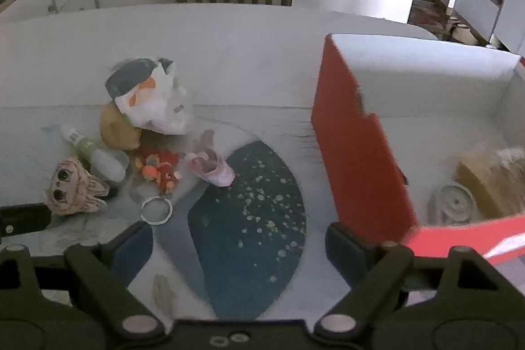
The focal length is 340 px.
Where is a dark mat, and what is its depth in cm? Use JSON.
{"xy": [248, 229], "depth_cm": 27.6}
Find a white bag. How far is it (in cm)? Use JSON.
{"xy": [153, 107], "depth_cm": 29.5}
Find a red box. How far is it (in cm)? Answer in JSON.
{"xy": [365, 157], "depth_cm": 22.4}
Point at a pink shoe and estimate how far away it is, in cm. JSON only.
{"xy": [212, 168], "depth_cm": 30.1}
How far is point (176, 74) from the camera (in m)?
0.430
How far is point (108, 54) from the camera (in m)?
0.472
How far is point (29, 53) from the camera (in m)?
0.491
